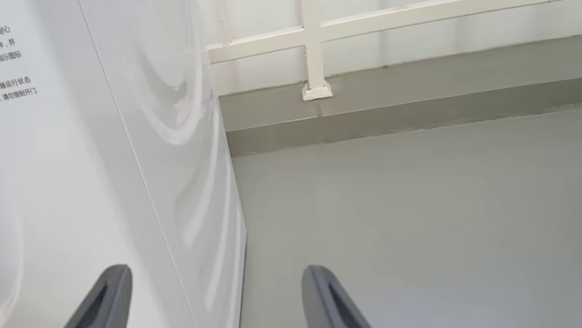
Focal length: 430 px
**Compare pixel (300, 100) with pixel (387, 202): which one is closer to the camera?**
pixel (387, 202)

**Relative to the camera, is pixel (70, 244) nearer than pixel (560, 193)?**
yes

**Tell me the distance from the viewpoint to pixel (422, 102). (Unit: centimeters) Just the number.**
115.4

